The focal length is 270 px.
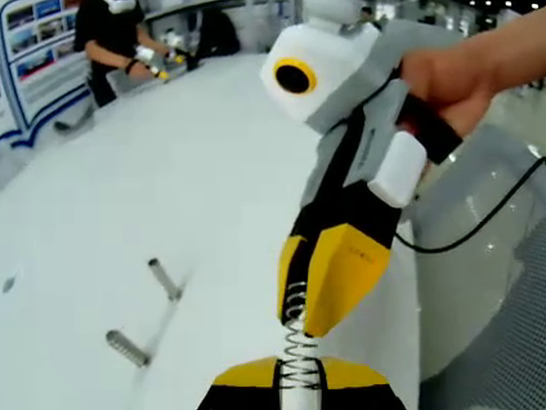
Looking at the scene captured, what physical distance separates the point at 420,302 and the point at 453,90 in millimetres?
203

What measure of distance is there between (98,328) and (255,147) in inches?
15.06

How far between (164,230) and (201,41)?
2.241 metres

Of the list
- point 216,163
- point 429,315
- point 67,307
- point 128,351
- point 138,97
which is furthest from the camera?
point 138,97

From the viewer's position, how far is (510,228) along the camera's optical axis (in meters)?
0.186

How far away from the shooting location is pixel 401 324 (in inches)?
8.39

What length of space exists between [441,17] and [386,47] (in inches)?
236.99

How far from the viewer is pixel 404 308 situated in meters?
0.225

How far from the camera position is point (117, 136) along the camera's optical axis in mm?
663

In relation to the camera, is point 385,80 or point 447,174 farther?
point 447,174

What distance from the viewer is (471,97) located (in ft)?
0.506

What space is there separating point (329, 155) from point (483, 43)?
0.163m

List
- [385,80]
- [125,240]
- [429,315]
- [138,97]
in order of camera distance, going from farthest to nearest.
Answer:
[138,97]
[125,240]
[429,315]
[385,80]

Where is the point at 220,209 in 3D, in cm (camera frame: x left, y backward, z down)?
(7.0, -36.4, 0.5)

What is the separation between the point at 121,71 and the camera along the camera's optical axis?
1.131m

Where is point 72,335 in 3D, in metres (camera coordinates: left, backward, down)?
(0.236, -0.225, 0.142)

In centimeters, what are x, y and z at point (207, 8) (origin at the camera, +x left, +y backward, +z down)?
(58.7, -187.6, -171.1)

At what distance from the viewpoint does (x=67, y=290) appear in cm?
27.6

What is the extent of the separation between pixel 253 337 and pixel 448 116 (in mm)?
244

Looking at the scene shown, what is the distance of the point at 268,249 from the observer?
0.991 ft

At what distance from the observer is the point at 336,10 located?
0.411 ft

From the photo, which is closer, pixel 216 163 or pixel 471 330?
pixel 471 330

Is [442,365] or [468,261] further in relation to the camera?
[468,261]
